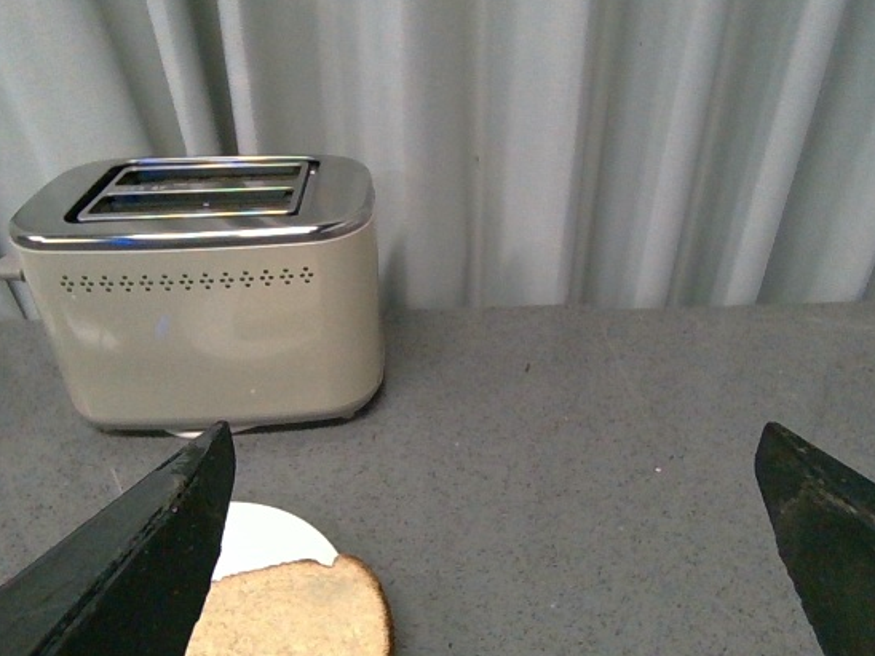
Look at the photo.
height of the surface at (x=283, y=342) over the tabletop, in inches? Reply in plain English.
Its height is 3.6 inches.

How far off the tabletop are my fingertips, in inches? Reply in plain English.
The tips are 11.2 inches up.

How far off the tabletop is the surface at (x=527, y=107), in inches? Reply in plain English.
Its height is 8.2 inches.

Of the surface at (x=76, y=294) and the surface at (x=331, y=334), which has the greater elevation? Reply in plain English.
It's the surface at (x=76, y=294).

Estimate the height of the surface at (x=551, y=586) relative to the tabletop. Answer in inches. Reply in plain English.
Its height is 0.0 inches.

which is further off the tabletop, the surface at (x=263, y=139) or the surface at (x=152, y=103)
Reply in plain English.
It's the surface at (x=152, y=103).

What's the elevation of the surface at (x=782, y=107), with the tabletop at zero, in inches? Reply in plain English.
It's 8.4 inches up.

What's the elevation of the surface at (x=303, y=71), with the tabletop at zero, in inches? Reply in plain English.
It's 9.3 inches up.

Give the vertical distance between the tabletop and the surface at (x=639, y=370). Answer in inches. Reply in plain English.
It's 0.0 inches up.

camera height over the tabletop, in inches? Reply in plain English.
The camera is at 13.9 inches.

